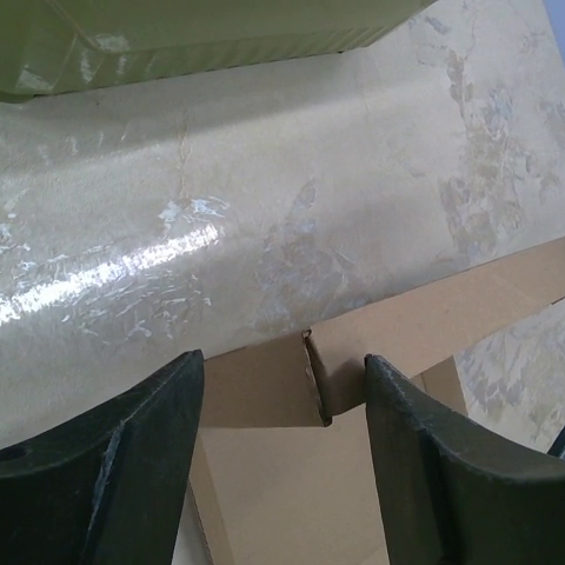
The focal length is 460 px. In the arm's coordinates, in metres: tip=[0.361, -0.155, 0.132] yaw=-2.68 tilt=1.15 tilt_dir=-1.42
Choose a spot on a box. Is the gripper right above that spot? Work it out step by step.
Box: at (283, 485)
Going straight down, the gripper lands at: (282, 362)
Gap right in the picture ≈ 0.079 m
Gap up in the picture ≈ -0.068 m
Picture right, in the arm's axes = (cos(yaw), sin(yaw)) = (cos(-2.68), sin(-2.68)) = (-0.895, -0.445)
Picture up, in the arm's axes = (-sin(yaw), cos(yaw)) = (0.445, -0.895)
Move = gap right × picture right + gap up × picture up = 0.079 × (-0.895, -0.445) + (-0.068) × (0.445, -0.895) = (-0.101, 0.026) m
Target = tip + move = (0.361, -0.155) + (-0.101, 0.026) = (0.260, -0.129) m
Length of the move = √((-0.101)² + 0.026²) = 0.104 m
Lined up (within 0.02 m)? 0.104 ≥ 0.02, so no
